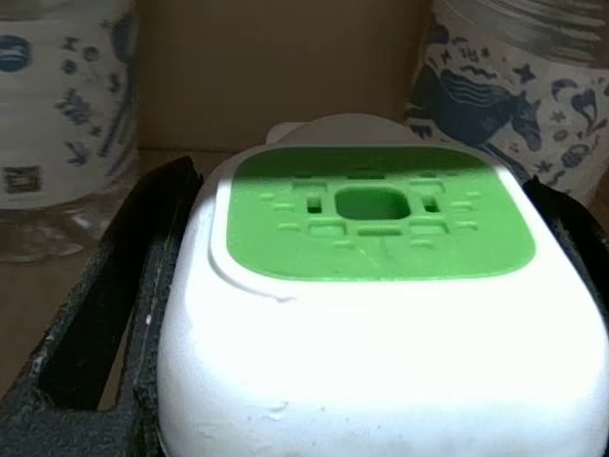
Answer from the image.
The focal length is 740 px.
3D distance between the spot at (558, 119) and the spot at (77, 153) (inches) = 5.1
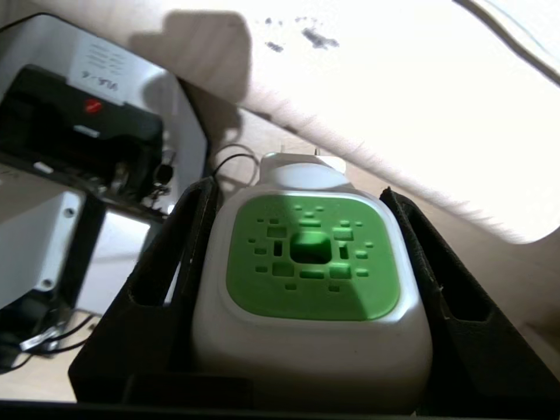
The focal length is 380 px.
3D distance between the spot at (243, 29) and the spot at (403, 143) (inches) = 5.1
